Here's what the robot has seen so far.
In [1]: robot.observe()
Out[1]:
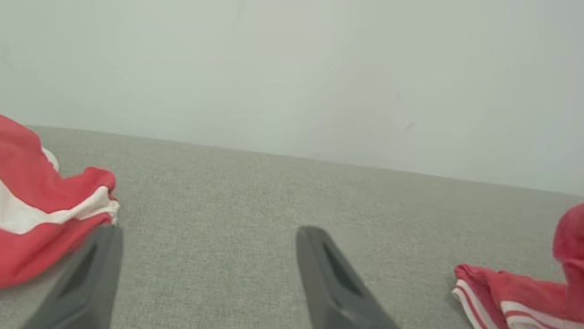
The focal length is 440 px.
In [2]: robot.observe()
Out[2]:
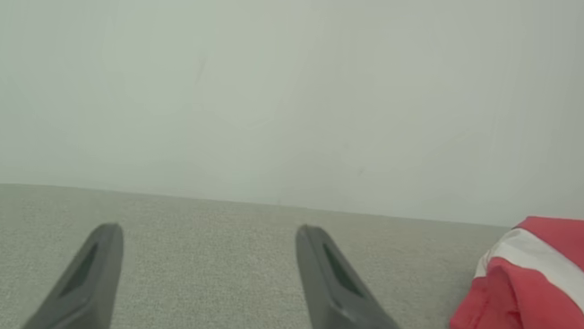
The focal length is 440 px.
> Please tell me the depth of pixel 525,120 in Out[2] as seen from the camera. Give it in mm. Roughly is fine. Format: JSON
{"result_mm": 758}
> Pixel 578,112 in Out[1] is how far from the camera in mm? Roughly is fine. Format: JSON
{"result_mm": 711}
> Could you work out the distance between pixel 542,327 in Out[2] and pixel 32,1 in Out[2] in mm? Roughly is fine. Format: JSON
{"result_mm": 649}
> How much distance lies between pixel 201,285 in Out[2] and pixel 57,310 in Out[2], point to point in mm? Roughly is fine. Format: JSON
{"result_mm": 261}
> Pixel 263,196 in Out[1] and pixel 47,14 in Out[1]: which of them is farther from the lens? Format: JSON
{"result": "pixel 47,14 in Out[1]"}
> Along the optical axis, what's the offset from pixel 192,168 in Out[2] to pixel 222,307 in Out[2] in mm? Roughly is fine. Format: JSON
{"result_mm": -366}
